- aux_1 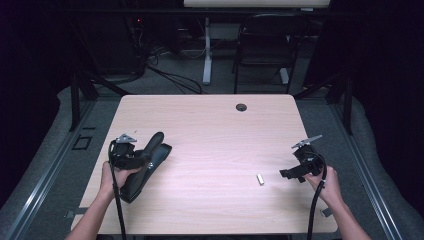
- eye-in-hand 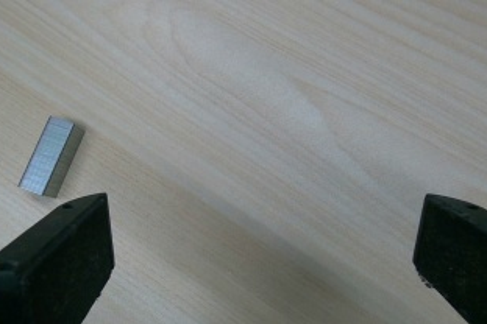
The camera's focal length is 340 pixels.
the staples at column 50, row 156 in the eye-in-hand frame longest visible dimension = 1.4 inches
